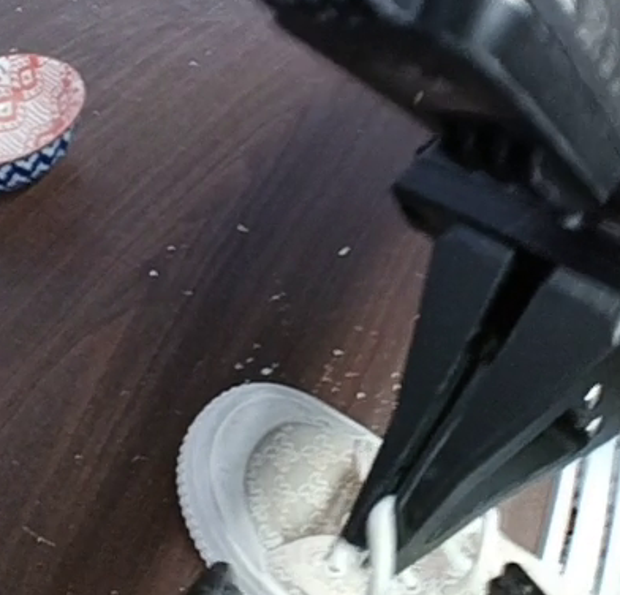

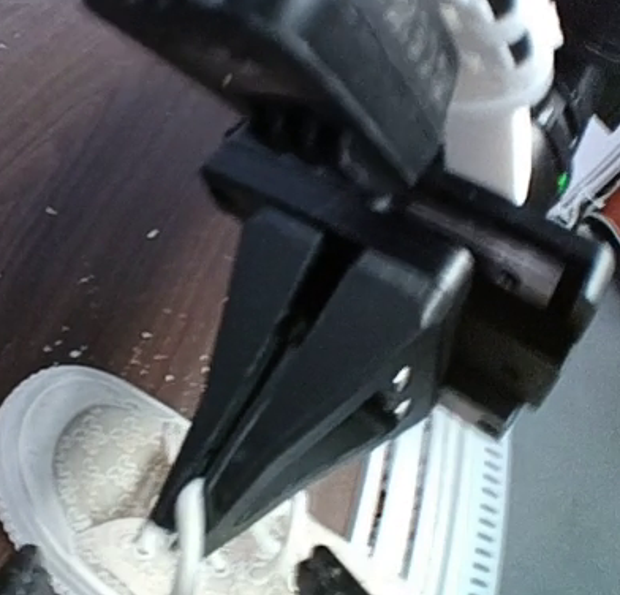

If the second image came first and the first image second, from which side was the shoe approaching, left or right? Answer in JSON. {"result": "left"}
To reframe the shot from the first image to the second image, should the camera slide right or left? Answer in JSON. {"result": "right"}
